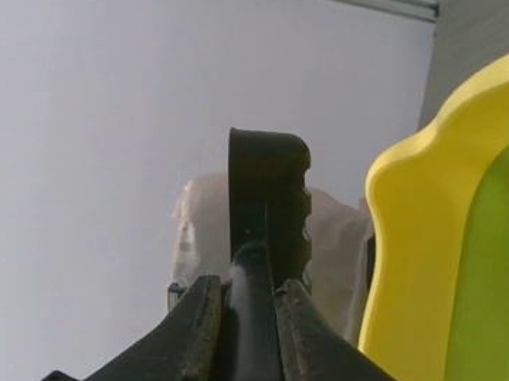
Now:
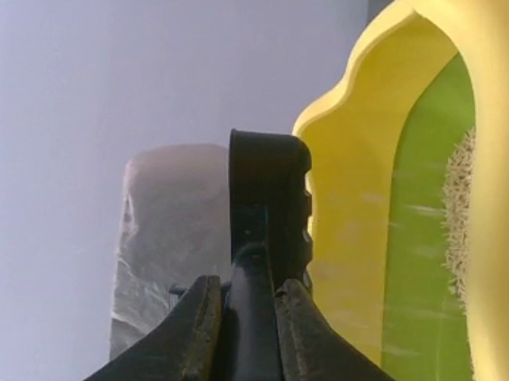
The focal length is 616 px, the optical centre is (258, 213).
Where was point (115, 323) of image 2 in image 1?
hidden
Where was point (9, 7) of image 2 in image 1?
[69, 10]
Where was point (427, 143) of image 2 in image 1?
[506, 195]
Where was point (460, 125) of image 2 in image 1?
out of view
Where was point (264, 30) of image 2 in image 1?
[323, 51]
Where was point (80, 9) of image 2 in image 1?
[139, 16]
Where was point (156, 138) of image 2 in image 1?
[204, 152]
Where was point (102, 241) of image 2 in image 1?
[141, 252]
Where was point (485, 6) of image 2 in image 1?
out of view
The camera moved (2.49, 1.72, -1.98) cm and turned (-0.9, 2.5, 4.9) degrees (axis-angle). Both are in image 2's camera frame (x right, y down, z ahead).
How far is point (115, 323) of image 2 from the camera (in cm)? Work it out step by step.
In image 1: hidden, so can't triangulate
Depth ≈ 40.5 cm
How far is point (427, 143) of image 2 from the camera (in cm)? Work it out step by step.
In image 1: (506, 195)
Lens distortion: small
Without the rotation = (506, 195) rotated by (0.9, -2.5, -4.9) degrees = (473, 166)
Shift in x = 473 − 427 = 46 px
Pixels from centre = 473 − 258 = 215 px
Depth = (focal length × move right − pixels from centre × move ahead) / shift = (616 × 2.49 − 215 × (-1.98)) / 46 = (1533.84 − (-425.7)) / 46 = 1959.54 / 46 = 42.6 cm
